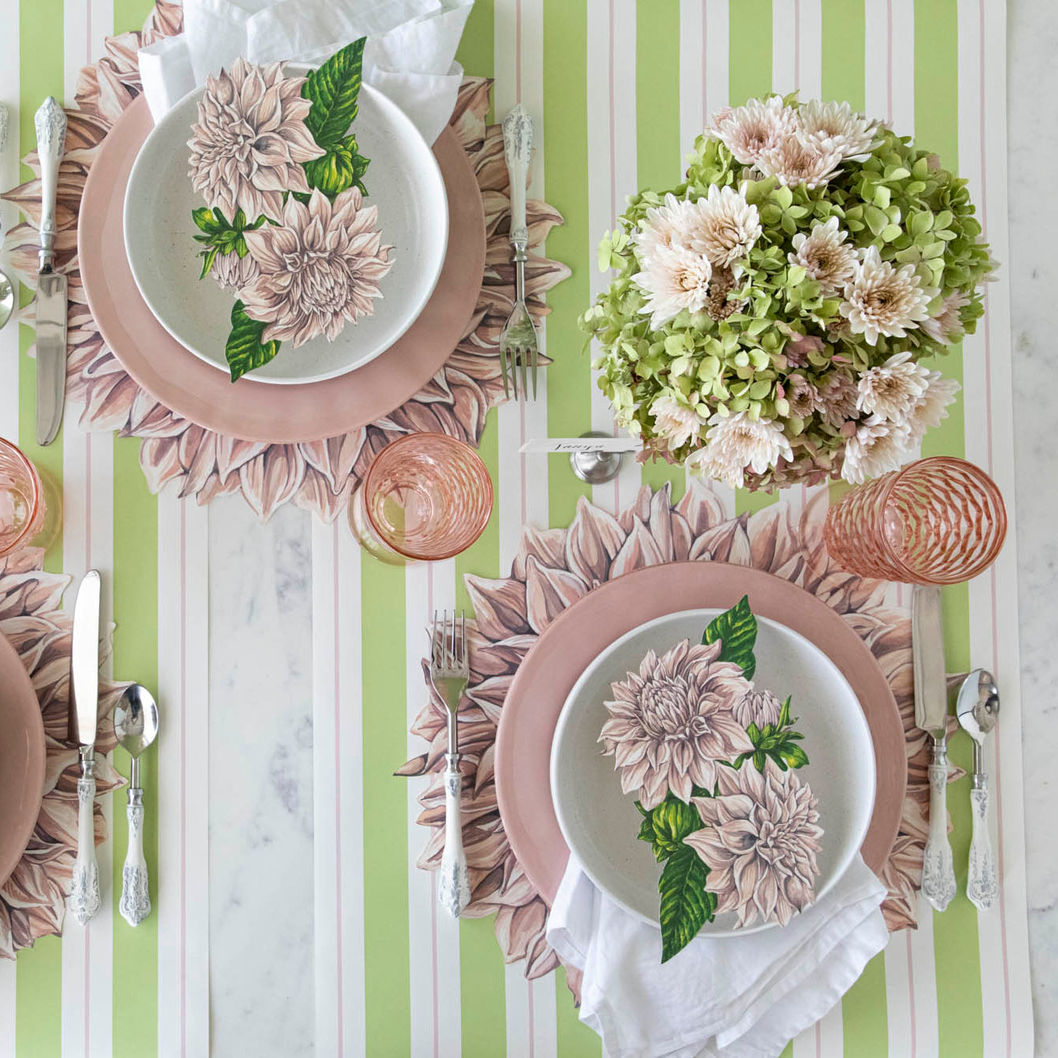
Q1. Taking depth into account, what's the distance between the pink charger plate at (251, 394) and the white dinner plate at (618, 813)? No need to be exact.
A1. ~382 millimetres

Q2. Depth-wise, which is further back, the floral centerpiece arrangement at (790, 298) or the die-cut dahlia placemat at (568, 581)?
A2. the die-cut dahlia placemat

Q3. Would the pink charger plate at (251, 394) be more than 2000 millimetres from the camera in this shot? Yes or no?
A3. no

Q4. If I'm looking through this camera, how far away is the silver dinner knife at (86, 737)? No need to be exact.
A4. ~901 millimetres

